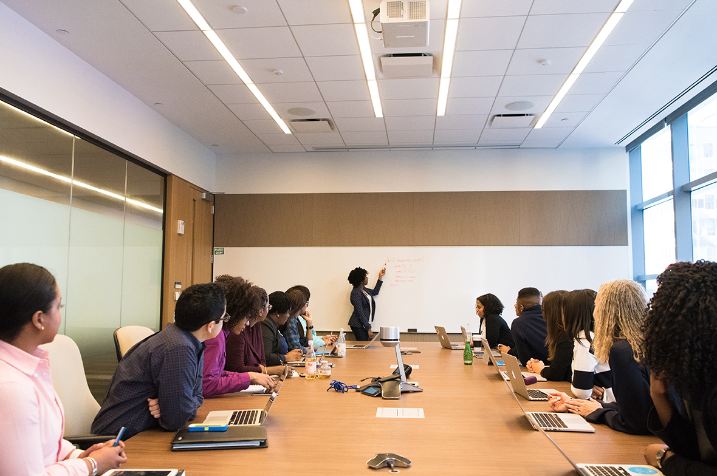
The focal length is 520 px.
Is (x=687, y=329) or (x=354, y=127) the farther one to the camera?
(x=354, y=127)

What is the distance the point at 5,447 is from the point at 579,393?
2.47 m

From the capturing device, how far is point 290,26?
4182 mm

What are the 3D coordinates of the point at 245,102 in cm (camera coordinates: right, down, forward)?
(-126, -150, 583)

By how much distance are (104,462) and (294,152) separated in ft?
21.8

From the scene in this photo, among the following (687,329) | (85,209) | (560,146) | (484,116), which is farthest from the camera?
(560,146)

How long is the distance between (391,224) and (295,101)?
2641 millimetres

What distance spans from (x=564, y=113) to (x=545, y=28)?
7.08 feet

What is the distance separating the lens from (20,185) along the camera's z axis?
4.16 meters

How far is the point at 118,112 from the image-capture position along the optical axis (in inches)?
211

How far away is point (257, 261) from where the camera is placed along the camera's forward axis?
787 cm

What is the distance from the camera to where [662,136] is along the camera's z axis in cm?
671

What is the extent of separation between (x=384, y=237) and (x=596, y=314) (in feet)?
17.6

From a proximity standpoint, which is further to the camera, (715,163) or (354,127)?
(354,127)

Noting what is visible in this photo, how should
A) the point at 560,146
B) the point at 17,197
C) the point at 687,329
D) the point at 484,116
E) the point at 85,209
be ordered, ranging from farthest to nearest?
the point at 560,146, the point at 484,116, the point at 85,209, the point at 17,197, the point at 687,329

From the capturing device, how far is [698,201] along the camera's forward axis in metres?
5.81

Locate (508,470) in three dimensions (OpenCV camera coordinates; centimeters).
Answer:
(49, 76, 171)

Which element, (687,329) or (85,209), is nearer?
(687,329)

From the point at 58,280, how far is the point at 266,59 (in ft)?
8.78

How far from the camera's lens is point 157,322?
6436 millimetres

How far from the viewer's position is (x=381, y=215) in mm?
7758

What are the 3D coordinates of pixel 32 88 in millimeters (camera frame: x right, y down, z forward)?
(-2592, -1190, 4170)

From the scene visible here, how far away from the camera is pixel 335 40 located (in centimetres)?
440
